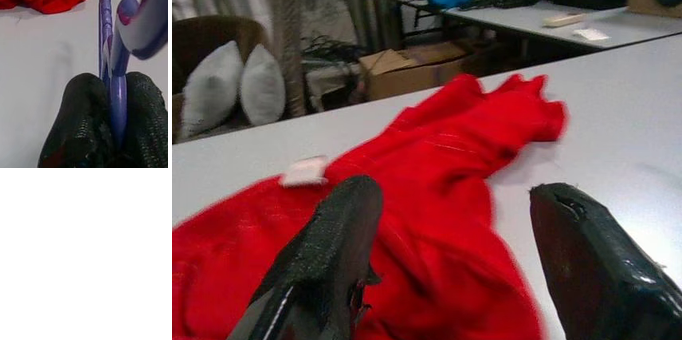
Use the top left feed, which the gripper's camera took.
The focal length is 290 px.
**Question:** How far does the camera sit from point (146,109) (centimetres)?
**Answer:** 7.0 cm.

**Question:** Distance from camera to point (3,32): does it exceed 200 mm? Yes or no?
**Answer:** Yes.

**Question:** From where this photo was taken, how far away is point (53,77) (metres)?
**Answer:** 0.334 m.

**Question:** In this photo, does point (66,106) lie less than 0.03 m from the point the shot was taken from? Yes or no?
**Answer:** No.

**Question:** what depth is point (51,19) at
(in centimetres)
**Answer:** 43.9 cm.

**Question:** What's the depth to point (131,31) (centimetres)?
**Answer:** 6.0 cm.

